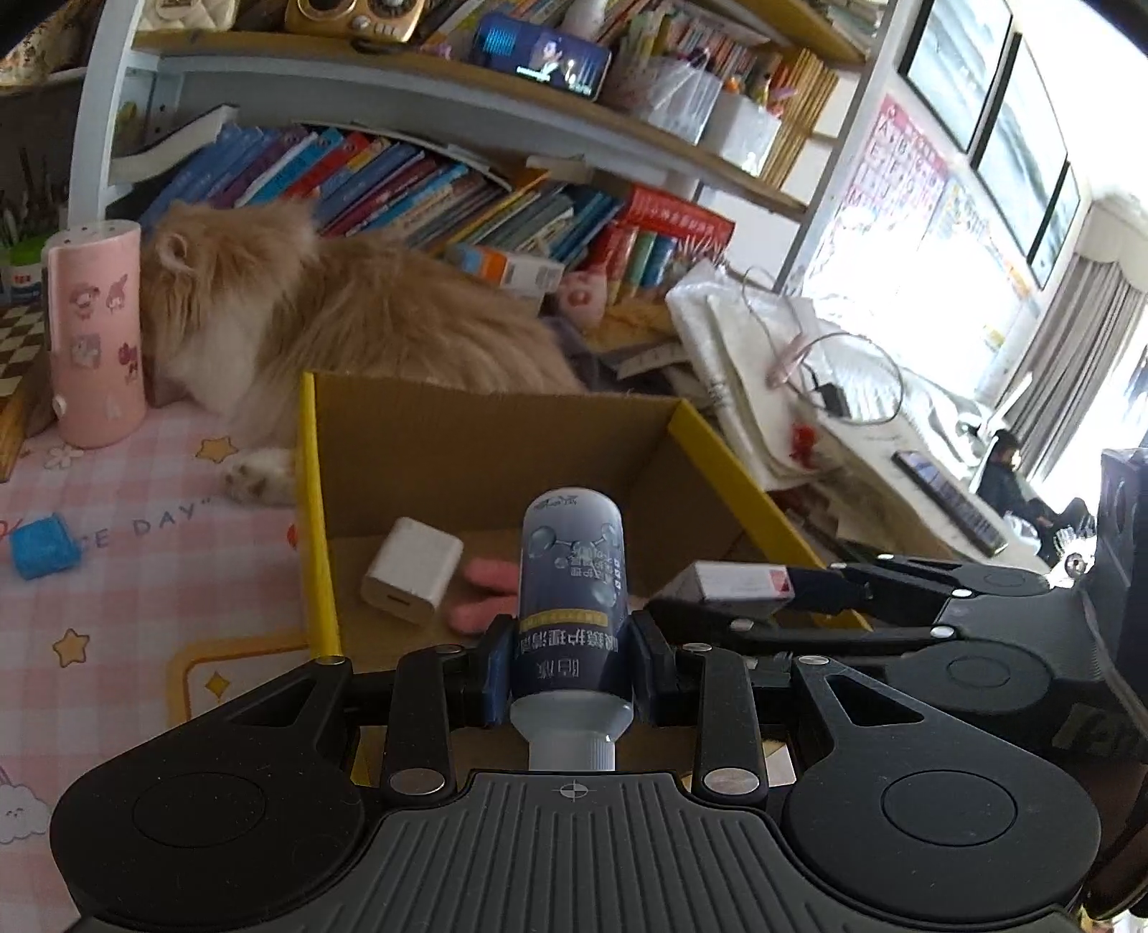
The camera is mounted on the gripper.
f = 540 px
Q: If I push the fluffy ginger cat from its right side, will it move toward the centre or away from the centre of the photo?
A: Away from the centre
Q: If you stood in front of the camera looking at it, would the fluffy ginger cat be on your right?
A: Yes
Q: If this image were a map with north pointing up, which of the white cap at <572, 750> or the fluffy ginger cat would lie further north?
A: The fluffy ginger cat
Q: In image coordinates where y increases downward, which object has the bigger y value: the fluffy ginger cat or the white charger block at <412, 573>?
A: The white charger block
